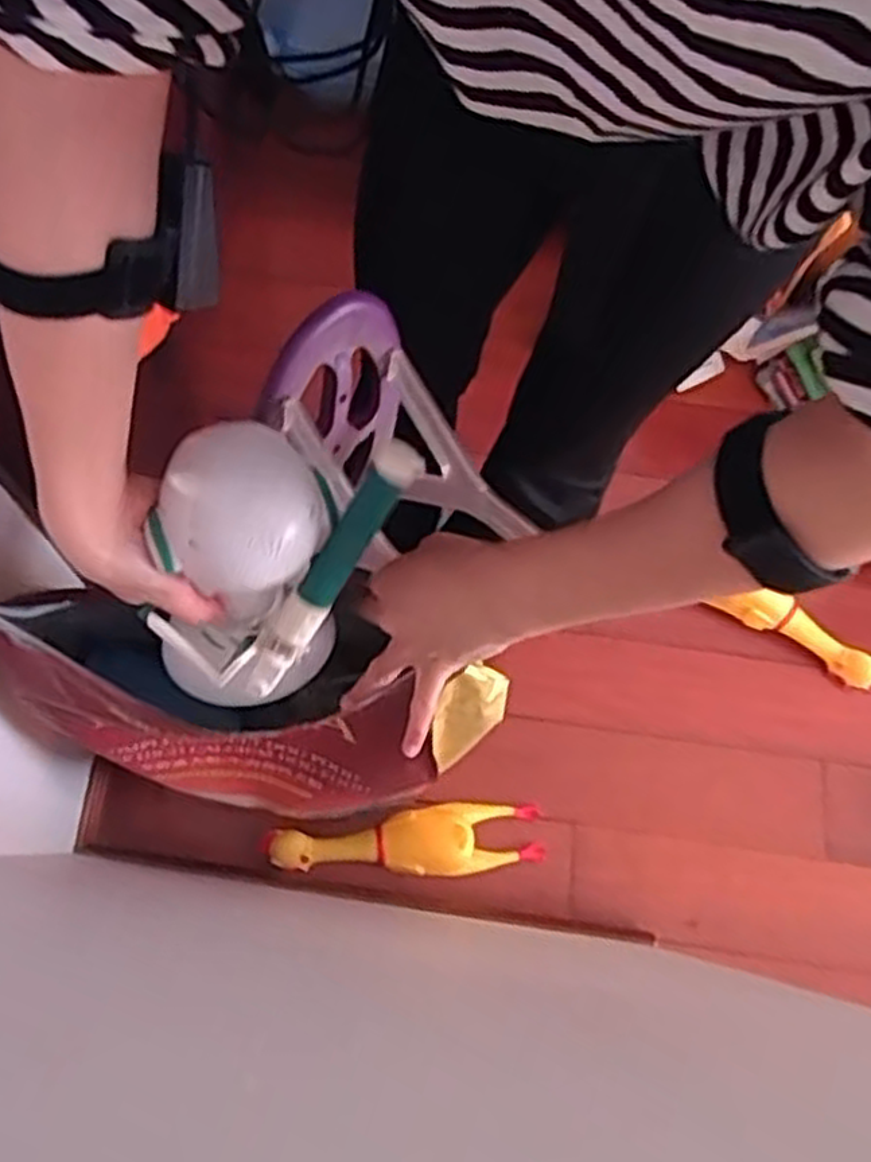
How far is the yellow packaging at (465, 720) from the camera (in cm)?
66.7
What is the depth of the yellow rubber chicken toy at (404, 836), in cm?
109.4
